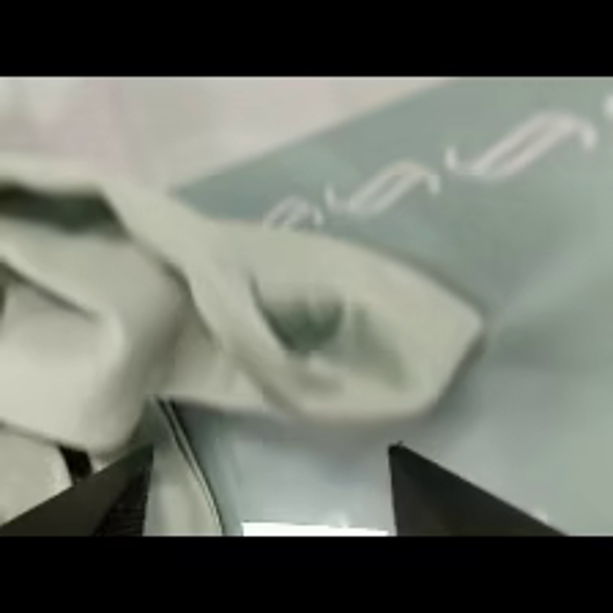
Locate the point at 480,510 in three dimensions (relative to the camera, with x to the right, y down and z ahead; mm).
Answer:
(49, 39, 144)

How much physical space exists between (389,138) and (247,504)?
0.142 m

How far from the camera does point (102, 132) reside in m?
0.219

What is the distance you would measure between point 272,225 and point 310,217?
0.045 ft

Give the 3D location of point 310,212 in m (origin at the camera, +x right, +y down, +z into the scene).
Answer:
(0.013, -0.038, 0.183)

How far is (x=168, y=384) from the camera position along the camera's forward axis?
231 mm

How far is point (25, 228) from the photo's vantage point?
9.18 inches

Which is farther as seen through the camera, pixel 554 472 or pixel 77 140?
pixel 77 140

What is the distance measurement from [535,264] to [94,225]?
14.9 cm

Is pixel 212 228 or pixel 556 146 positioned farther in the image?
pixel 212 228

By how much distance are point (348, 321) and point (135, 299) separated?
0.246ft

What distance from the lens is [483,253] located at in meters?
0.159

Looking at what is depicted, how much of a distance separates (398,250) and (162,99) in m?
0.091

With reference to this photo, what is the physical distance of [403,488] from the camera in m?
0.180

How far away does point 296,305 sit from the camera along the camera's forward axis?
19.4 cm

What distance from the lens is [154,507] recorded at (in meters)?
0.255

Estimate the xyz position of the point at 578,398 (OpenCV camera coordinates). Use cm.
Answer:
(7.8, 1.4, 15.6)

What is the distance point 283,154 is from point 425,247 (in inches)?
1.97

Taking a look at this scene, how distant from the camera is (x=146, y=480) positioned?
7.25 inches

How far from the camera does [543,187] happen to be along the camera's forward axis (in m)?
0.146
